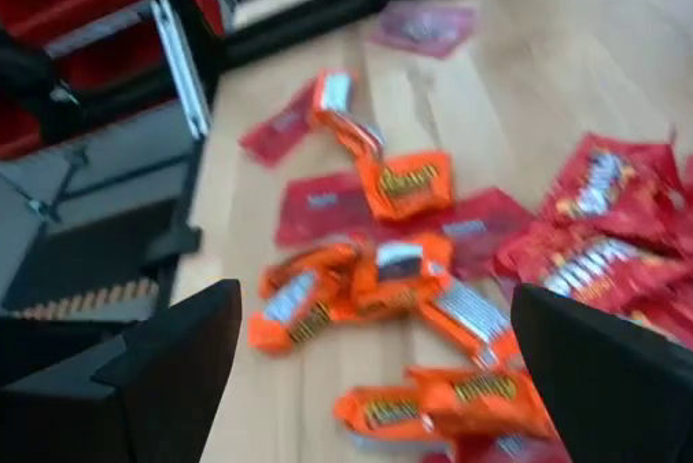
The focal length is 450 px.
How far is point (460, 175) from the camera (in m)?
0.323
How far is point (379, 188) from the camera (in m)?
0.314
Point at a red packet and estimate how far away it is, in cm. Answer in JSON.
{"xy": [424, 29], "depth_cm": 45.6}
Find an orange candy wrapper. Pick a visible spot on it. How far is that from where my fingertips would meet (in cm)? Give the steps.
Where the fingertips would meet: pixel (380, 294), depth ≈ 10.9 cm
Orange candy wrapper: pixel (486, 401), depth ≈ 20.3 cm
Ahead = object depth - fingertip depth = 20.3 - 10.9 = 9.4 cm
Right of the fingertips ≈ 5.8 cm
Down from the fingertips ≈ 6.5 cm
Distance = √(ahead² + right² + down²) = √(9.4² + 5.8² + 6.5²) = 12.8 cm
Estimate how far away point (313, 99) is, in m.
0.418
